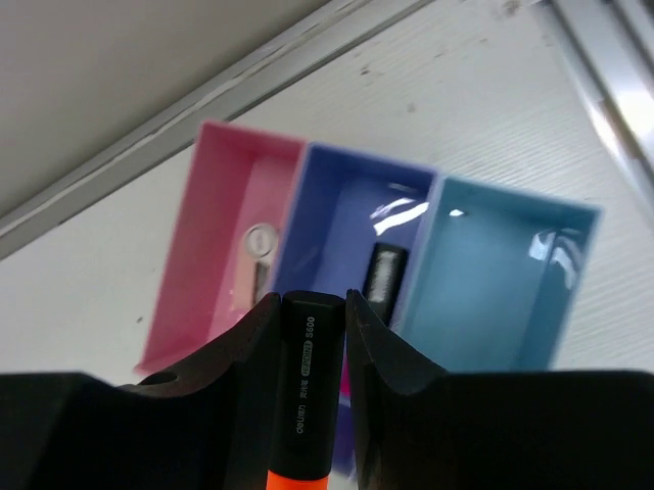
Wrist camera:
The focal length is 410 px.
**What's the depth of the point at <505, 34> in this frame?**
Its depth is about 26.2 centimetres.

**For the point at <77, 308> and the point at <520, 173>, whose distance to the camera is larger?**
The point at <77, 308>, I'd say.

**the depth at the point at <277, 357>?**
I'd estimate 12.0 centimetres.

**How far off is the point at <94, 96> from whoever took this picture?**
Somewhere near 29.1 centimetres.

**Tell me if the point at <409, 276> is farther away than the point at <69, 321>. Yes or no?**
no

